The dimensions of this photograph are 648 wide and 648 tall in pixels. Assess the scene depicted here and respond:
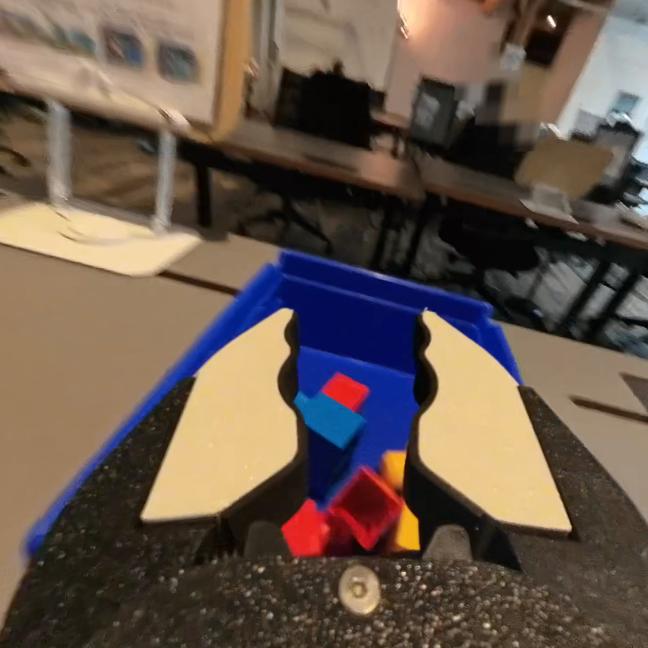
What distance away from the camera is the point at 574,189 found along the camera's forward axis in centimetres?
153.0

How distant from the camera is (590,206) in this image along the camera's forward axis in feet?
5.97

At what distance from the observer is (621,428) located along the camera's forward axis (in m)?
0.41

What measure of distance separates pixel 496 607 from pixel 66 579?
0.06 m

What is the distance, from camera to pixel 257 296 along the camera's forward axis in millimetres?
305

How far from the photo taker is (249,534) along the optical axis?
0.06 metres

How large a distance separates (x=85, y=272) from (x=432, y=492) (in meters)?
0.49

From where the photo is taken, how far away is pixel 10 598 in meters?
0.20

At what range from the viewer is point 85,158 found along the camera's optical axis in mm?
3326

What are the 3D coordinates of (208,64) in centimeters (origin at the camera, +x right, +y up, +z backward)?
(-12.9, 30.1, -44.9)

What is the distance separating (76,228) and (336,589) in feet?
1.95

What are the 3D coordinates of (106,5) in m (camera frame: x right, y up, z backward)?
(-0.239, 0.357, -0.445)

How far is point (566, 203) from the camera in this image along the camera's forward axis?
1.54 m

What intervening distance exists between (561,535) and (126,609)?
0.212 feet

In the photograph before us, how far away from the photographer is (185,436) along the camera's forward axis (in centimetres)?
7.7

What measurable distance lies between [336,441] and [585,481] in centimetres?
19.3

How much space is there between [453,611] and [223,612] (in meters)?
0.03

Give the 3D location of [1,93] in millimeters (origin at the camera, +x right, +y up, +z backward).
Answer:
(-2064, 1485, -2623)
